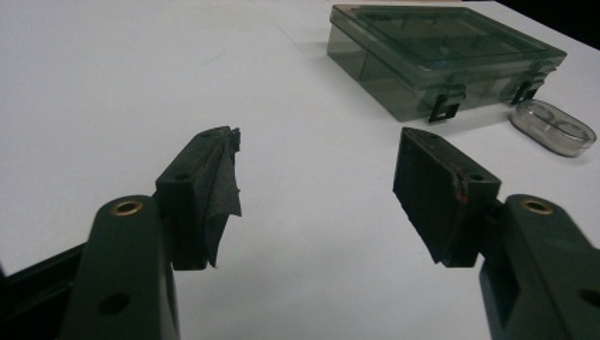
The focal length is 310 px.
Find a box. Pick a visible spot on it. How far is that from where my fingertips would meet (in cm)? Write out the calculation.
Where the fingertips would meet: pixel (313, 156), depth: about 10.8 cm
Box: pixel (436, 60), depth: about 23.2 cm
Forward = object depth - fingertip depth = 23.2 - 10.8 = 12.4 cm
Right of the fingertips: about 9.9 cm
Down from the fingertips: about -7.9 cm
Straight-line distance = sqrt(forward^2 + right^2 + down^2) = sqrt(12.4^2 + 9.9^2 + (-7.9)^2) = 17.7 cm
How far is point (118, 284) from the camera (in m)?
0.053
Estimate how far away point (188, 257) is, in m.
0.081
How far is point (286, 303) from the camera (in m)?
0.135
